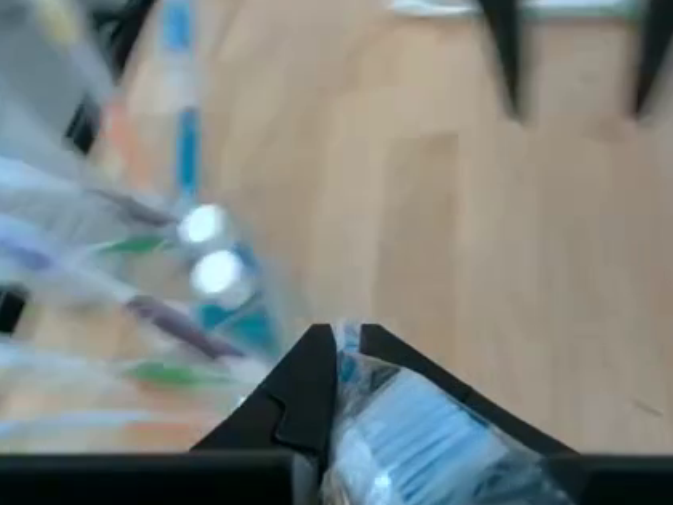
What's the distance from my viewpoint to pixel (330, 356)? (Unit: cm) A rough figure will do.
Maybe 9 cm.
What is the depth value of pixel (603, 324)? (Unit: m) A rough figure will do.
0.27 m or so.
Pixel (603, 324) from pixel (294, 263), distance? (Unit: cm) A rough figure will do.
Roughly 18 cm in a straight line.
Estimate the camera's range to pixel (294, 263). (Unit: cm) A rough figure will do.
The camera is 35 cm from pixel (294, 263).
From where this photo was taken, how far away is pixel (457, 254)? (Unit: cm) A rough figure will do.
It's 31 cm away.
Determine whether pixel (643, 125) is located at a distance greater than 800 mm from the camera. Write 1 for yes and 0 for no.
0
